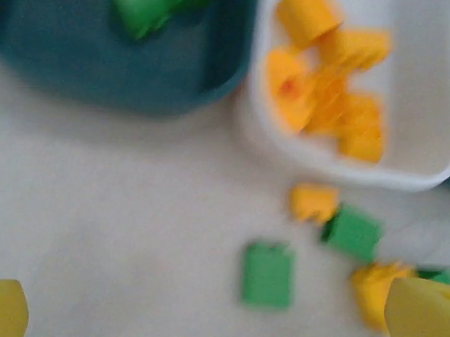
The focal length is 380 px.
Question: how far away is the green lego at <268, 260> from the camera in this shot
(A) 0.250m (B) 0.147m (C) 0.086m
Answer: A

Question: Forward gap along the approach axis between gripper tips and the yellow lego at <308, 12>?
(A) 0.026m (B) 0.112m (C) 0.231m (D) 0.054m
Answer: C

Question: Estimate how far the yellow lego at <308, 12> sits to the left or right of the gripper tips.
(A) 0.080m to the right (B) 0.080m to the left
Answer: A

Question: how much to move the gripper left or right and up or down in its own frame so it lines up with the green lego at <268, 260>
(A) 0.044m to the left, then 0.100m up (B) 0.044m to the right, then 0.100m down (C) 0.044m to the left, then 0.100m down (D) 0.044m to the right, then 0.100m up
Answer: B

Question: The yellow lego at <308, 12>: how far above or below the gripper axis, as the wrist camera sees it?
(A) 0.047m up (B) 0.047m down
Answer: A

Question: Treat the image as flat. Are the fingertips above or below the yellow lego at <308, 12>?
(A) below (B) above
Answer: A

